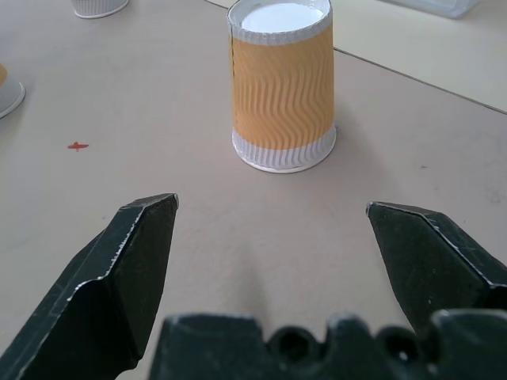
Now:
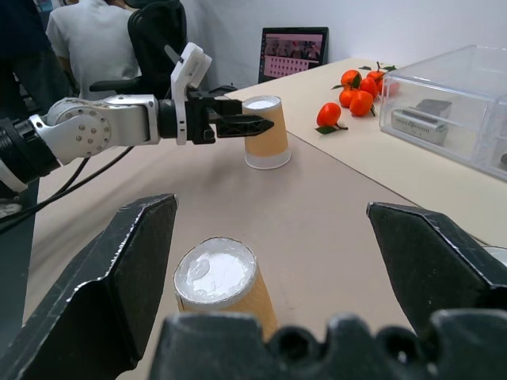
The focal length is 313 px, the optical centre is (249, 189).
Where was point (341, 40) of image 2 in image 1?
out of view
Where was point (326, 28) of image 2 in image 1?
out of view
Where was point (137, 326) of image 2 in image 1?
on the gripper
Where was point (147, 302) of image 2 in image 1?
on the gripper
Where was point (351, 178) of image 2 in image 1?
[207, 17]
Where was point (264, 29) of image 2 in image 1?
out of view
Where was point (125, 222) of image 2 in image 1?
on the gripper
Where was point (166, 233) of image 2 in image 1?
on the gripper
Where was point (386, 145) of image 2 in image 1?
out of view
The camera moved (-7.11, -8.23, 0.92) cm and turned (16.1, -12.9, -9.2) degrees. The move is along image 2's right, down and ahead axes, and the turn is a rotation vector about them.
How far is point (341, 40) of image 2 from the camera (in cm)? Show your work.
Same point in image 1: out of view, so can't triangulate
Depth ~ 85.5 cm
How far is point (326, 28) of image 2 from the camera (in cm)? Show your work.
Same point in image 1: out of view, so can't triangulate
Depth ~ 88.2 cm
